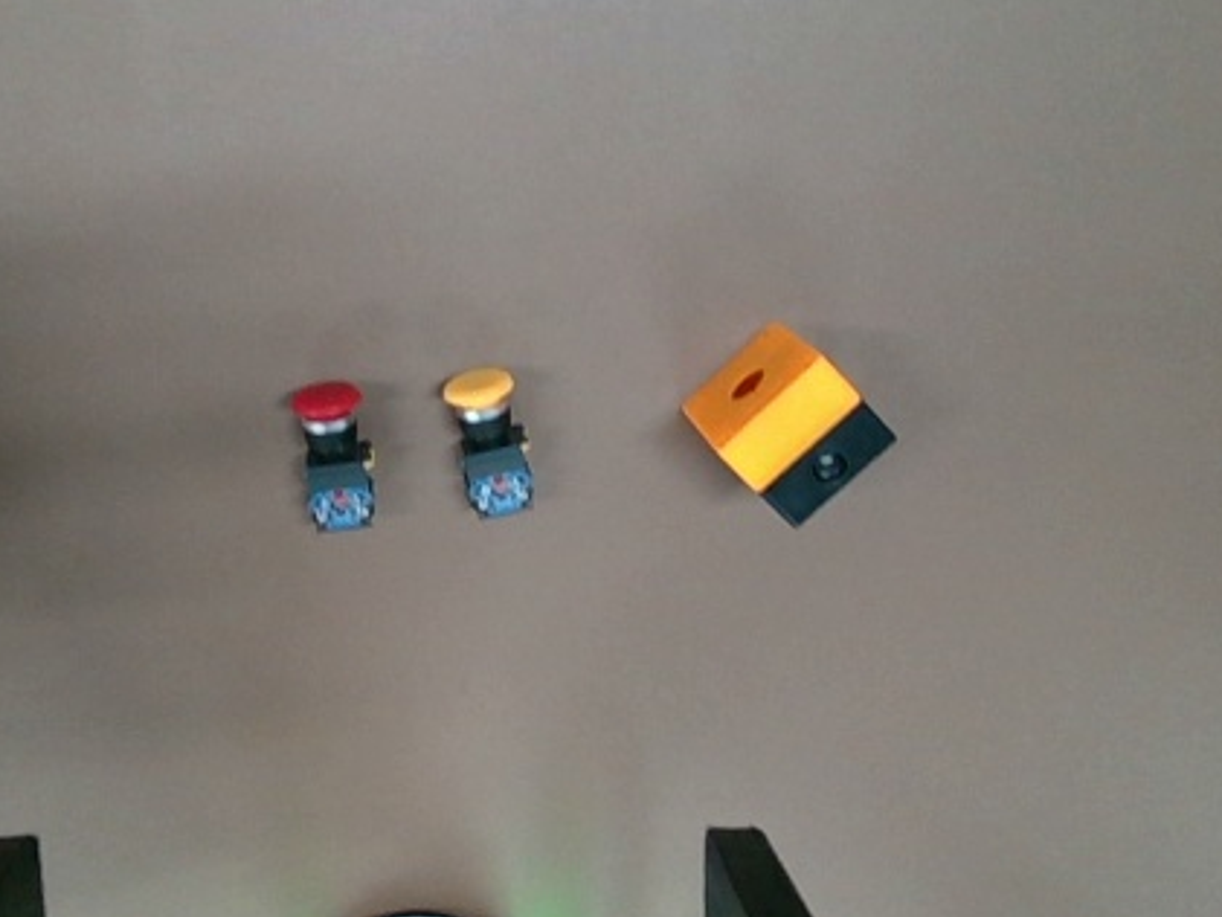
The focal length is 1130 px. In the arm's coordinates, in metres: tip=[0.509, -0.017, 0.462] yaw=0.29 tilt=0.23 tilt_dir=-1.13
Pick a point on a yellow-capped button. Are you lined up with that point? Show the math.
Yellow-capped button: pixel (477, 393)
Spot straight below the gripper: (386, 266)
Error right in the image ≈ 0.046 m
Error up in the image ≈ -0.064 m
Image right, in the arm's axes = (cos(yaw), sin(yaw)) = (cos(0.29), sin(0.29)) = (0.958, 0.286)
Image up, in the arm's axes = (-sin(yaw), cos(yaw)) = (-0.286, 0.958)
Move = error right · image right + error up · image up = 0.046 · (0.958, 0.286) + (-0.064) · (-0.286, 0.958) = (0.062, -0.048) m
Goal = tip + move = (0.509, -0.017) + (0.062, -0.048) = (0.571, -0.065) m
Distance to move = √(0.062² + (-0.048)²) = 0.078 m
Lined up (within 0.02 m)? 0.078 ≥ 0.02, so no
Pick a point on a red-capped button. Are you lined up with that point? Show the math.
Red-capped button: pixel (329, 401)
Spot straight below the gripper: (386, 266)
Error right in the image ≈ -0.034 m
Error up in the image ≈ -0.067 m
Image right, in the arm's axes = (cos(yaw), sin(yaw)) = (cos(0.29), sin(0.29)) = (0.958, 0.286)
Image up, in the arm's axes = (-sin(yaw), cos(yaw)) = (-0.286, 0.958)
Move = error right · image right + error up · image up = -0.034 · (0.958, 0.286) + (-0.067) · (-0.286, 0.958) = (-0.013, -0.074) m
Goal = tip + move = (0.509, -0.017) + (-0.013, -0.074) = (0.496, -0.091) m
Distance to move = √((-0.013)² + (-0.074)²) = 0.075 m
Lined up (within 0.02 m)? 0.075 ≥ 0.02, so no
